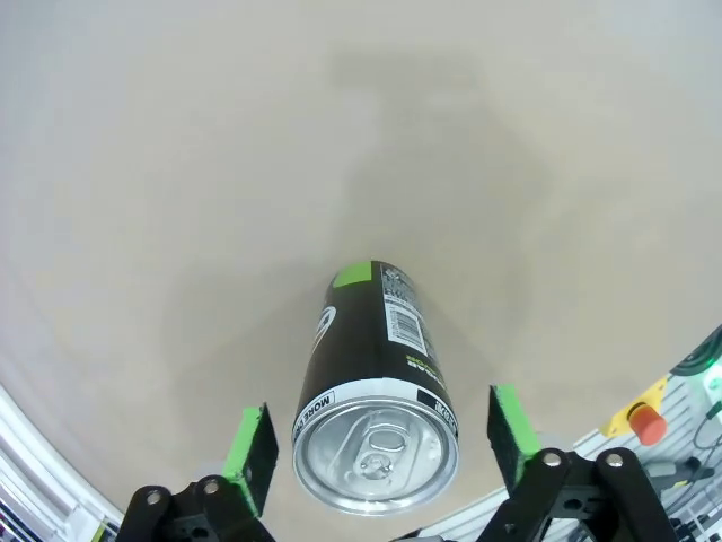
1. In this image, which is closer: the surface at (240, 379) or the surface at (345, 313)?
The surface at (345, 313).
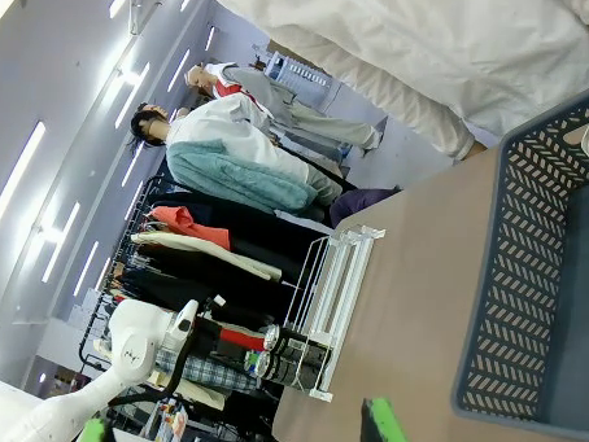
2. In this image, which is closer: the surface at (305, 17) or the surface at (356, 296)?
The surface at (305, 17).
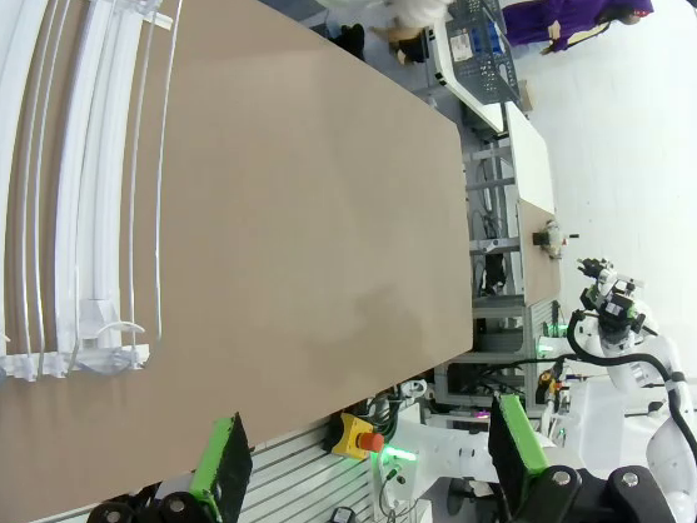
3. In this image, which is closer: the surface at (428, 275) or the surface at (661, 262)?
The surface at (428, 275).
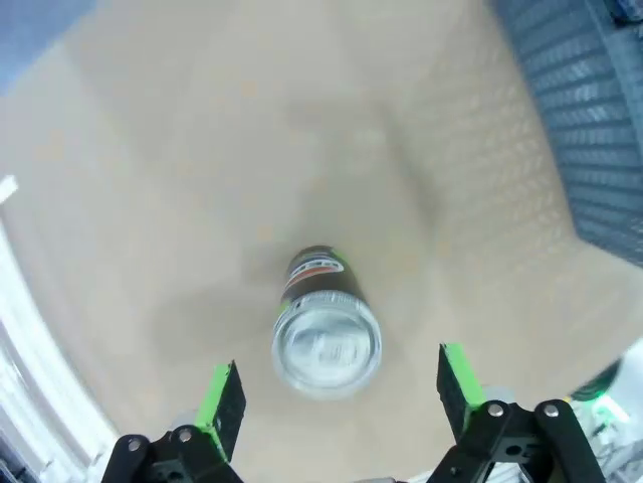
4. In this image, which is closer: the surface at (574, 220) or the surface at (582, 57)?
The surface at (582, 57).
